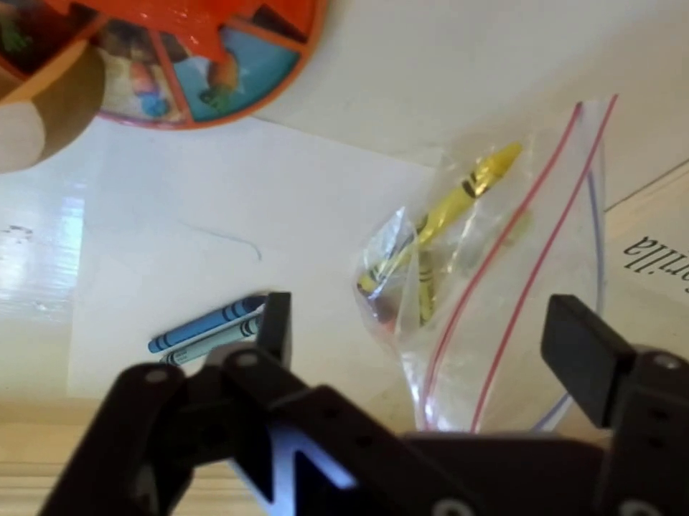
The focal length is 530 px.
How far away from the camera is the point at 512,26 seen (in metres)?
0.15

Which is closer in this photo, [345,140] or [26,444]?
[345,140]

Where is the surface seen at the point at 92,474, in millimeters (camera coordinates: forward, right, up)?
(82, -40, -34)

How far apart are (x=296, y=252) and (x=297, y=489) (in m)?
0.15

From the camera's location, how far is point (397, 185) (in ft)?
0.68

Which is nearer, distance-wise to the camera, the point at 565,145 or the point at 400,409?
the point at 565,145

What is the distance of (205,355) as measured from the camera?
11.97 inches

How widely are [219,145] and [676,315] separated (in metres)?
0.27

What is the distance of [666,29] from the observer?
0.530 feet

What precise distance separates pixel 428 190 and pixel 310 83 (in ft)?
0.23

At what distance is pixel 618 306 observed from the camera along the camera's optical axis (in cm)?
29.2

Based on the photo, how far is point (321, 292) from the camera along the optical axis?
27.0 centimetres

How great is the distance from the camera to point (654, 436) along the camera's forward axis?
89 millimetres

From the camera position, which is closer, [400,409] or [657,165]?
[657,165]

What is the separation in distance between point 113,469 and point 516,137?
0.541ft

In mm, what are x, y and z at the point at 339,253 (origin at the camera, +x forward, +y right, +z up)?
(242, -2, 2)

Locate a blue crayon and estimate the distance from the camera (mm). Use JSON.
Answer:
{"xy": [200, 326], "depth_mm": 281}

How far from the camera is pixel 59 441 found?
385 millimetres

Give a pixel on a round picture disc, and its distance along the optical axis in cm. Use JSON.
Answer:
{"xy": [257, 78], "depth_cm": 15.5}
